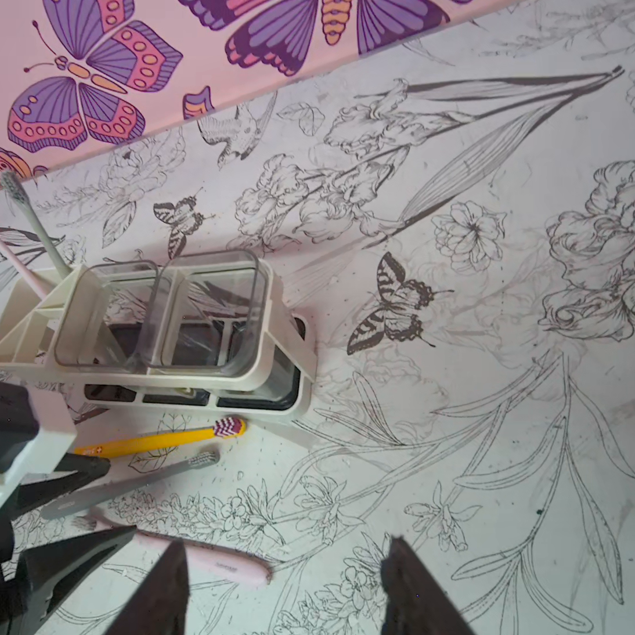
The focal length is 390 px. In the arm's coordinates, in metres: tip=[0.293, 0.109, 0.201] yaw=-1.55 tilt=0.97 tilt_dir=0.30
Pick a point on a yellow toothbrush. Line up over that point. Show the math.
Yellow toothbrush: pixel (231, 426)
Where the gripper would land: (396, 553)
Offset right in the image: about -0.119 m
Offset up in the image: about 0.084 m
Image right, in the arm's axes = (cos(yaw), sin(yaw)) = (cos(-1.55), sin(-1.55)) = (0.021, -1.000)
Image up, in the arm's axes = (-sin(yaw), cos(yaw)) = (1.000, 0.021)
Move = offset right * image right + offset up * image up = -0.119 * (0.021, -1.000) + 0.084 * (1.000, 0.021) = (0.082, 0.121) m
Target = tip + move = (0.293, 0.109) + (0.082, 0.121) = (0.375, 0.230) m
Length of the move = sqrt(0.082^2 + 0.121^2) = 0.146 m
Already lined up (within 0.02 m)? 0.146 >= 0.02, so no
